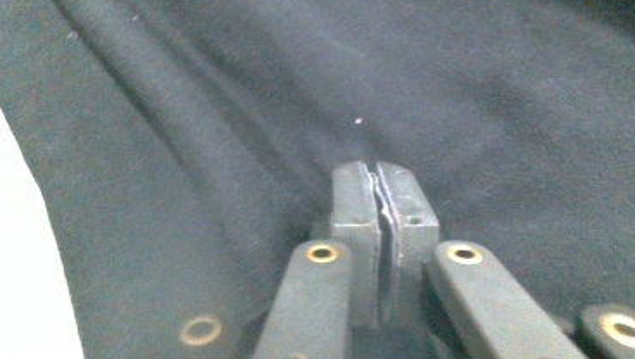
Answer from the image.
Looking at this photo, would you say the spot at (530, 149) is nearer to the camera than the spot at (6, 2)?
Yes
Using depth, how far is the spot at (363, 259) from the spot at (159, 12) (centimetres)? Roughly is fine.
16 centimeters
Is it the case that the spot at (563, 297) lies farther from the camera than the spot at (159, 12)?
No
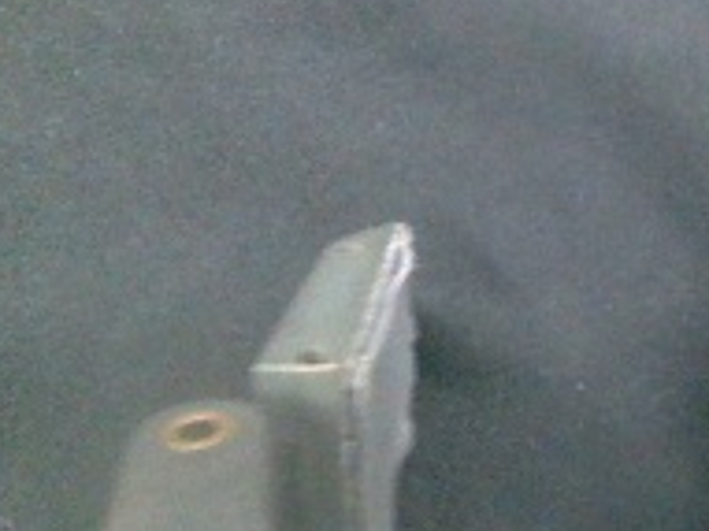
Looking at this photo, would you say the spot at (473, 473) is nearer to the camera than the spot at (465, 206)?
Yes
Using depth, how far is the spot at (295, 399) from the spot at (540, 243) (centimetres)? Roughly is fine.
7 centimeters
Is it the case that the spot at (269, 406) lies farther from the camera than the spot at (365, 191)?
No
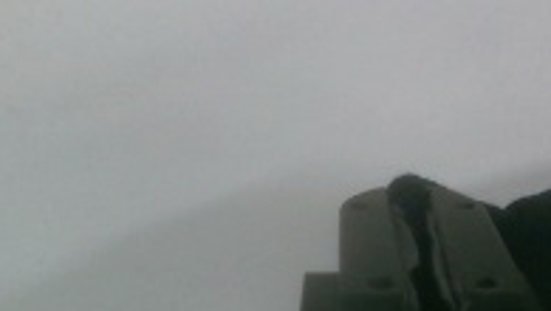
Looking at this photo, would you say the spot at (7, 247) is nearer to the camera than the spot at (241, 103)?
Yes
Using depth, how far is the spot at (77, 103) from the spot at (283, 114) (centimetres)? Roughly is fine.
5 centimeters
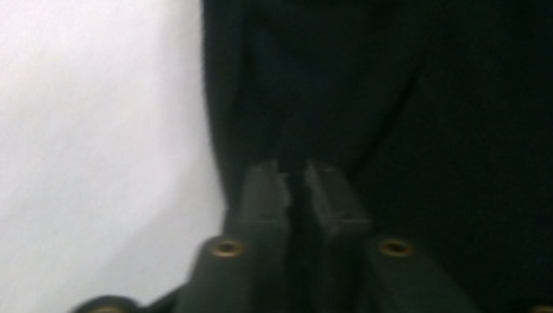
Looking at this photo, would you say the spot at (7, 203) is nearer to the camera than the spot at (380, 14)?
Yes
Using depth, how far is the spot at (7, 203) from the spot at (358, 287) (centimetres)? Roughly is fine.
11 centimeters
